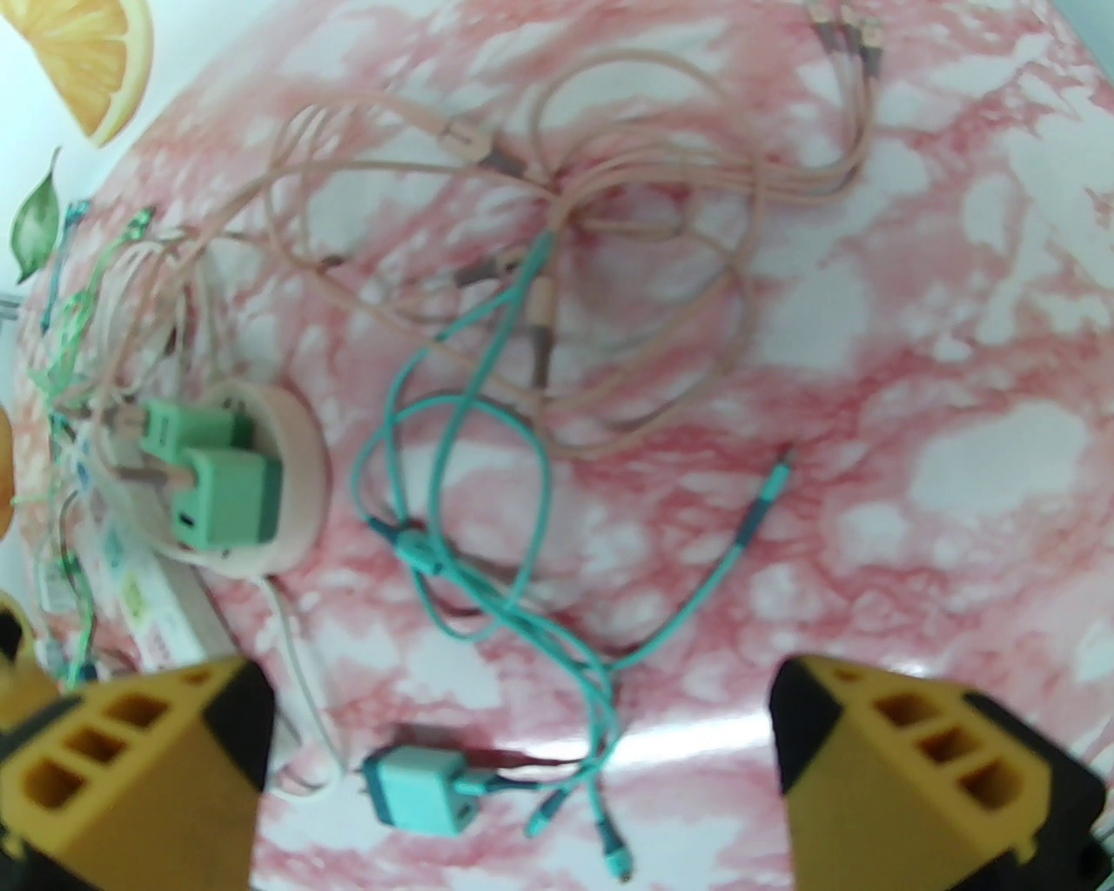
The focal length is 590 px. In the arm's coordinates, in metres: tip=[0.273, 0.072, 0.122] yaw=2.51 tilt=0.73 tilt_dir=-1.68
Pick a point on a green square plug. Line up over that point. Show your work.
Green square plug: at (230, 508)
Spot straight below the gripper: (669, 598)
Error right in the image: about -0.162 m
Error up in the image: about 0.032 m
Image right, in the arm's axes = (cos(yaw), sin(yaw)) = (cos(2.51), sin(2.51)) = (-0.807, 0.590)
Image up, in the arm's axes = (-sin(yaw), cos(yaw)) = (-0.590, -0.807)
Move = error right * image right + error up * image up = -0.162 * (-0.807, 0.590) + 0.032 * (-0.590, -0.807) = (0.112, -0.121) m
Target = tip + move = (0.273, 0.072) + (0.112, -0.121) = (0.385, -0.049) m
Distance to move = sqrt(0.112^2 + (-0.121)^2) = 0.165 m
Lined up before moving (within 0.02 m)? 0.165 >= 0.02, so no
